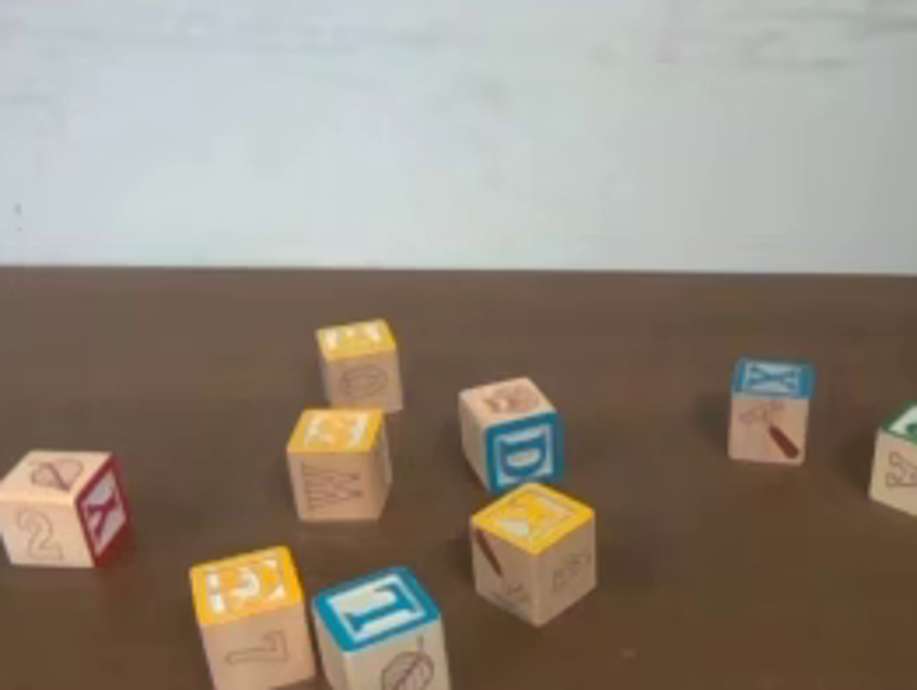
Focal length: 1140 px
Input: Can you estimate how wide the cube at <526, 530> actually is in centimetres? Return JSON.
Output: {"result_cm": 3.9}
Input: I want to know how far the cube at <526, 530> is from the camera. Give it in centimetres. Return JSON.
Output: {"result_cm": 36.6}
